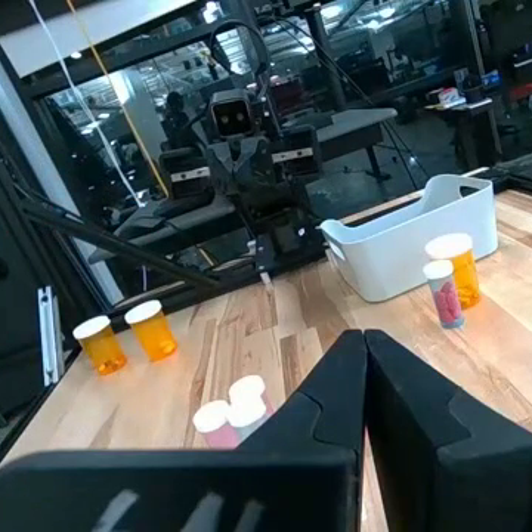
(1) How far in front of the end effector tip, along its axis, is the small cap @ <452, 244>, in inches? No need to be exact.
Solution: 14in.
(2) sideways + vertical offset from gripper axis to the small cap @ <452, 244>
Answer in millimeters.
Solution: Right by 118mm and down by 92mm.
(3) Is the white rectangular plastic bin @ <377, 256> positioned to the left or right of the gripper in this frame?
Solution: Right.
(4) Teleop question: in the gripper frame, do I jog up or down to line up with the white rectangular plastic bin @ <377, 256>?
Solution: Down.
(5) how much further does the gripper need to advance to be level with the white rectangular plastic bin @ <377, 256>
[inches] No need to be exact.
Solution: 16in.
